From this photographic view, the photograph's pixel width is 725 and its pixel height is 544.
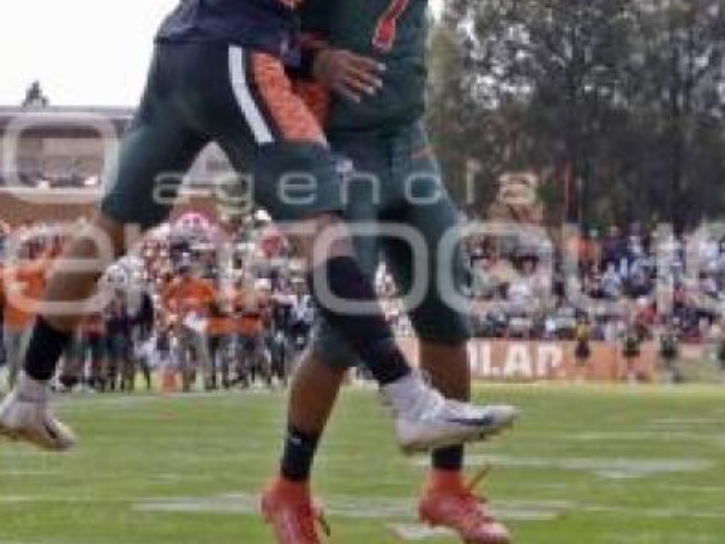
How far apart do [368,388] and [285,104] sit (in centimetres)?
2963

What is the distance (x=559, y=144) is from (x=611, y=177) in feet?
5.11

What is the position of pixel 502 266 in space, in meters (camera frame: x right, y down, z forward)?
(2.39, -0.10, 49.38)

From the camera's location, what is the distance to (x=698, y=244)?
57.2 m

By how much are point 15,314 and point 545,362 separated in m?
15.4

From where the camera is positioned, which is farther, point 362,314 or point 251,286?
point 251,286

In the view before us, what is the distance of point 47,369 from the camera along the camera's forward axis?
881cm

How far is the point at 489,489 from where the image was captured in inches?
625

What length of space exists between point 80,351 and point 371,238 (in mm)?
25165

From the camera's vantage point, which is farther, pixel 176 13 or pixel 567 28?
pixel 567 28

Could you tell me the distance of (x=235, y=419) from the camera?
24.8 meters

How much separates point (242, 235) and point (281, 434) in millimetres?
25129

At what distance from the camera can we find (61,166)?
73.4m

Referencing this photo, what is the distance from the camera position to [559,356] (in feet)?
144

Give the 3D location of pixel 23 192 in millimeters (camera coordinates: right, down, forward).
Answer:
(-7966, -1860, 67320)

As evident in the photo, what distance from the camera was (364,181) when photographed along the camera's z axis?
849 cm

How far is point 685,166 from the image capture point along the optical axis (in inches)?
2761

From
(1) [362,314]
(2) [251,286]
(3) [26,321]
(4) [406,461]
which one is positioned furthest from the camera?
(2) [251,286]

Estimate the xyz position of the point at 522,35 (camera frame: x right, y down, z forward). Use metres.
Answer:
(3.89, -5.74, 70.16)

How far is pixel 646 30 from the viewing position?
69954mm

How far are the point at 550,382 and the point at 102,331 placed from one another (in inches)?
384

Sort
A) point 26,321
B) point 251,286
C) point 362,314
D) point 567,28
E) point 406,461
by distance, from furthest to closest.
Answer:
point 567,28, point 251,286, point 26,321, point 406,461, point 362,314
